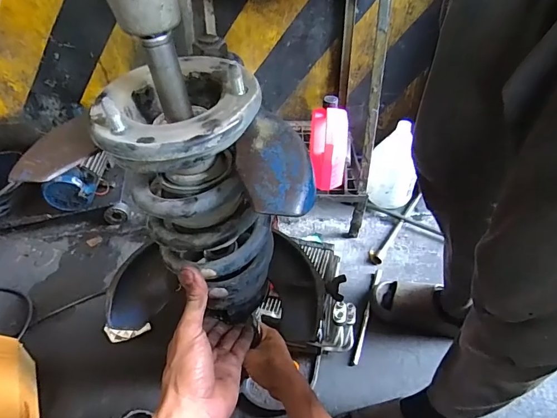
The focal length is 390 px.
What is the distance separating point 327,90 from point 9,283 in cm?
112.7

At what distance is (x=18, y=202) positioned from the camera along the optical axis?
3.874 feet

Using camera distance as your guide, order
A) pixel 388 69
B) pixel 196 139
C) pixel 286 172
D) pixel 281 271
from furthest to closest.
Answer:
pixel 388 69
pixel 281 271
pixel 286 172
pixel 196 139

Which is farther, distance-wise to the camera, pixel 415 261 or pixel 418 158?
pixel 415 261

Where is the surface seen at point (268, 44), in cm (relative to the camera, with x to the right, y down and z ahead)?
(-3.2, -51.7, 123.9)

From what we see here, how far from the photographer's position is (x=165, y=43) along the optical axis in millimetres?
286

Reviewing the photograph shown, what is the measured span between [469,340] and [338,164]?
56.1cm

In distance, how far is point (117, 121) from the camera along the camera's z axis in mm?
284

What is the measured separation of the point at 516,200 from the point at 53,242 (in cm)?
121.3

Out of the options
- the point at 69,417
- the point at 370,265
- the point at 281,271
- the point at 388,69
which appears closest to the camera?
the point at 281,271

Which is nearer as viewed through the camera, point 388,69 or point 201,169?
point 201,169

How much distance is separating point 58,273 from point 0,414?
0.498 meters

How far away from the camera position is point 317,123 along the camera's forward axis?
1039 mm

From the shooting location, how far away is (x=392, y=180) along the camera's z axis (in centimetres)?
119.4

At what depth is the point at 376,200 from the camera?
1245 millimetres

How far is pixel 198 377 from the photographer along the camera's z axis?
13.66 inches

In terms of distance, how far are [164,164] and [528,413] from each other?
0.922m

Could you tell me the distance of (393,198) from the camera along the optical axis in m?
1.217

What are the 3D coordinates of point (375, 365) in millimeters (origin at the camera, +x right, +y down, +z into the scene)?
(220, 354, 892)

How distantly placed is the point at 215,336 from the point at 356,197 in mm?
698

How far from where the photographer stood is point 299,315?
1.473 feet

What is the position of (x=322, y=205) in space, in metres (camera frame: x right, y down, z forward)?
(0.146, -0.012, 1.294)

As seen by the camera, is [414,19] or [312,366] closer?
[312,366]
